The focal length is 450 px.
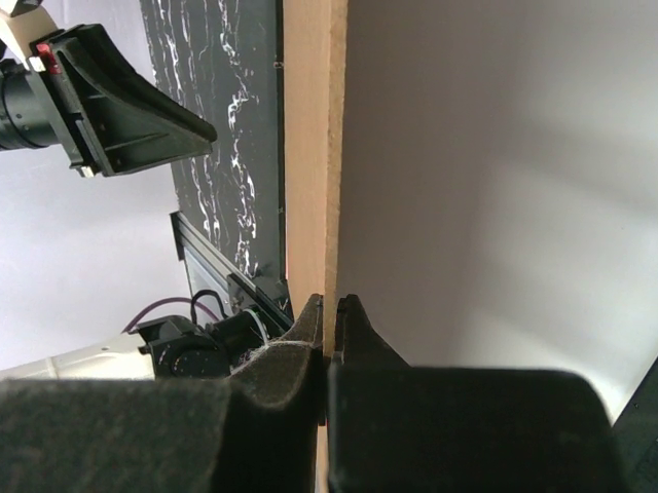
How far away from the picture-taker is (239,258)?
58.7 centimetres

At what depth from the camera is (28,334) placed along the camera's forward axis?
710mm

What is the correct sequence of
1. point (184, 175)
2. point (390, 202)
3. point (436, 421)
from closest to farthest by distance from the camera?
point (436, 421) < point (390, 202) < point (184, 175)

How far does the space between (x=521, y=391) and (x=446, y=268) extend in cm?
25.4

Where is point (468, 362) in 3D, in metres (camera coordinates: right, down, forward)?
(0.091, 0.076, 0.285)

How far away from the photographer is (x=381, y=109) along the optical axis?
0.938ft

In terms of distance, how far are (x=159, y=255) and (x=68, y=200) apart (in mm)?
169

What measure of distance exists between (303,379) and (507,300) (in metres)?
0.200

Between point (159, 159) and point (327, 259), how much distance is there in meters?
0.312

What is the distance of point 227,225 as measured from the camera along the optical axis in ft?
1.912

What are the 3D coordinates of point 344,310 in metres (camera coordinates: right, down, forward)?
(0.005, 0.018, 0.125)

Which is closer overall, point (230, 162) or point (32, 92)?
point (32, 92)

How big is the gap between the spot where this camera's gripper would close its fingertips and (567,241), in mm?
129

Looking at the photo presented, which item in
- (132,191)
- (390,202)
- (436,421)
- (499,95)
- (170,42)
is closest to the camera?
(436,421)

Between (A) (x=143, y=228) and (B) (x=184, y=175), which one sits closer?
(B) (x=184, y=175)

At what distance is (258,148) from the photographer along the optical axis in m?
0.448

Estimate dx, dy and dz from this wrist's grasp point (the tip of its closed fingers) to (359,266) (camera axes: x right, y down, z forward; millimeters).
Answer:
(23, -3, 213)

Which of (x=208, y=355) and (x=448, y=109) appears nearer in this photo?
(x=448, y=109)

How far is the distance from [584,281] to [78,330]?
0.773 metres

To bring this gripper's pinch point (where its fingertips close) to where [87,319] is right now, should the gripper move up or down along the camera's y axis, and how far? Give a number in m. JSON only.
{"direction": "down", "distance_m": 0.102}

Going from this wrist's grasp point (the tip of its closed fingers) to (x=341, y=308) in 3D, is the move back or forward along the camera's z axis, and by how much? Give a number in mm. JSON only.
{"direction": "back", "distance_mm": 23}

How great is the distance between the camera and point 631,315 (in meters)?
0.192

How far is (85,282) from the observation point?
730 millimetres

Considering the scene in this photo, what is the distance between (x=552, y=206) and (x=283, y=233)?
299 mm

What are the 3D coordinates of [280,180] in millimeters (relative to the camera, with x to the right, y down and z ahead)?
(-46, -63, 431)

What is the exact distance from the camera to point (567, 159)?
0.645 ft

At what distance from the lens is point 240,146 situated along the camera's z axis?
483 millimetres
